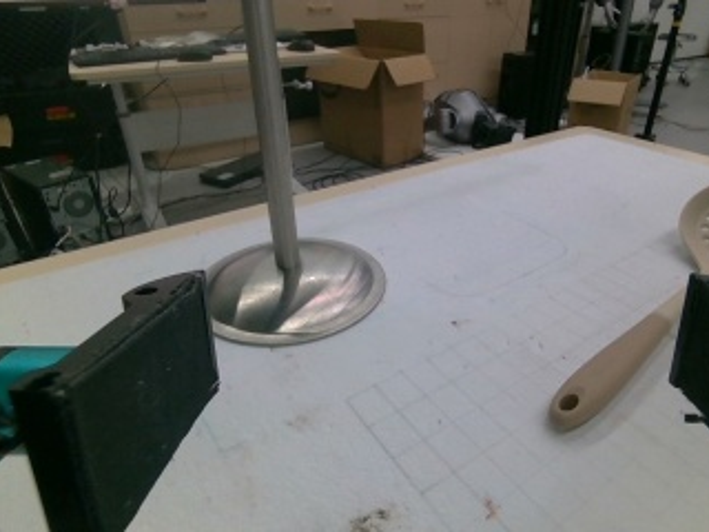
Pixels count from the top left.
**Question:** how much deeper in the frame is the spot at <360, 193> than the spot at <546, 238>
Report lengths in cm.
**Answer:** 11

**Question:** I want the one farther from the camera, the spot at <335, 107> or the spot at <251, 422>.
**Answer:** spot at <335, 107>

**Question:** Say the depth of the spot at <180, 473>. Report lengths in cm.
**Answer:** 25

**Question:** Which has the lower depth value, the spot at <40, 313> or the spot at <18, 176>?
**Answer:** spot at <40, 313>

